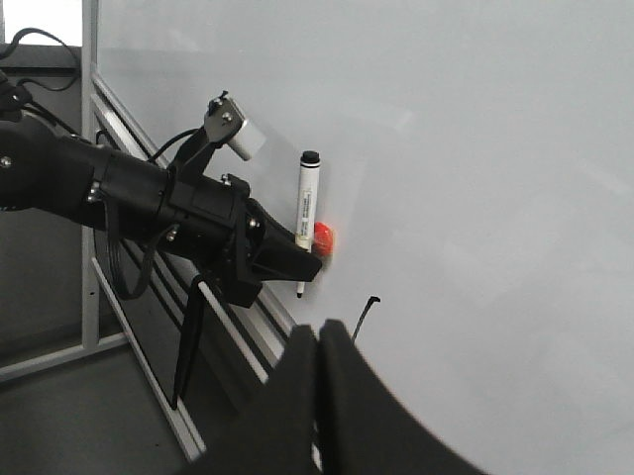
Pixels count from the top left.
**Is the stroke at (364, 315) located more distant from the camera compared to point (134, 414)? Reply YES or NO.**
NO

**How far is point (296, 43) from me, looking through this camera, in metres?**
0.395

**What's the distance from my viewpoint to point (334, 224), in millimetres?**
400

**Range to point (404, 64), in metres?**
0.313

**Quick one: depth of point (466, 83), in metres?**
0.281

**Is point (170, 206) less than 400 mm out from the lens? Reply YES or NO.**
YES

